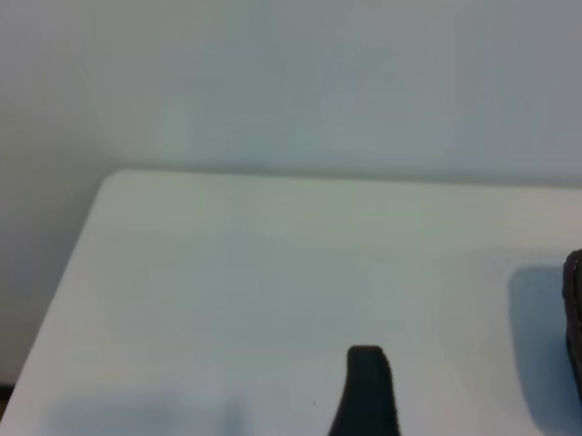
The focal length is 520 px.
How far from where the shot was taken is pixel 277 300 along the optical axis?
507 millimetres

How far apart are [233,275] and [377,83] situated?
0.25 meters

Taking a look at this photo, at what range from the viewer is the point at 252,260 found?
20.96 inches

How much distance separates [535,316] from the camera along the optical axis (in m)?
0.49

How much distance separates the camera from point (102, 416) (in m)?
0.45

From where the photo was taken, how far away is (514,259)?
1.747ft

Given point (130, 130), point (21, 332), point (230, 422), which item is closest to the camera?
point (230, 422)

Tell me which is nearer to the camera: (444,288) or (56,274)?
(444,288)

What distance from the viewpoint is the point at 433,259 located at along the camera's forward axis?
1.739 feet

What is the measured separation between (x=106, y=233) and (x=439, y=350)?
35.6cm

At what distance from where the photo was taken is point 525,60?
1.737 feet

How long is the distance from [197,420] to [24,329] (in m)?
0.63

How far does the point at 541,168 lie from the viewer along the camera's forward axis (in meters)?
0.63

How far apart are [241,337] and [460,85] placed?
0.34 meters

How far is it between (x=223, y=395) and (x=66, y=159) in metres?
0.36

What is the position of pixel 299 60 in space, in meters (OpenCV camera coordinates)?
(0.008, -0.162, 0.534)

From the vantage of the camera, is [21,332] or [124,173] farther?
[21,332]

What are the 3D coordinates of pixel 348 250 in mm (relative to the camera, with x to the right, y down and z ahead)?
(59, 33, 537)

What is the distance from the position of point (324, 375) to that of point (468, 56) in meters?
0.34

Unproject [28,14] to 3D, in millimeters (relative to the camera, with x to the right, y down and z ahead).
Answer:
(-254, -198, 508)

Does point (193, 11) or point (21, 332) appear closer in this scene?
point (193, 11)

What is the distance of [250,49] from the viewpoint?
0.53 metres

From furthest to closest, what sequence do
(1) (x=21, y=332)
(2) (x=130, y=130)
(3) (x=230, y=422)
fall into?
(1) (x=21, y=332), (2) (x=130, y=130), (3) (x=230, y=422)
